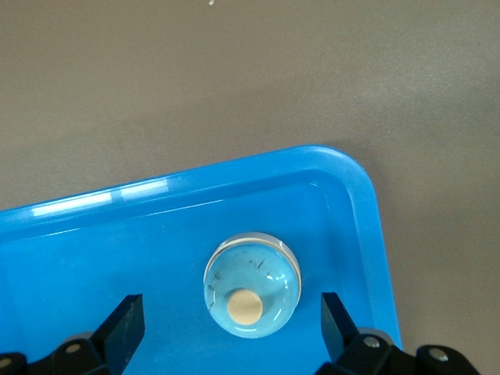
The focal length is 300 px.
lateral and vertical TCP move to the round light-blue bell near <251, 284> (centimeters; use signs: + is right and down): (1, -1)
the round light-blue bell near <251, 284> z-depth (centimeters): 17
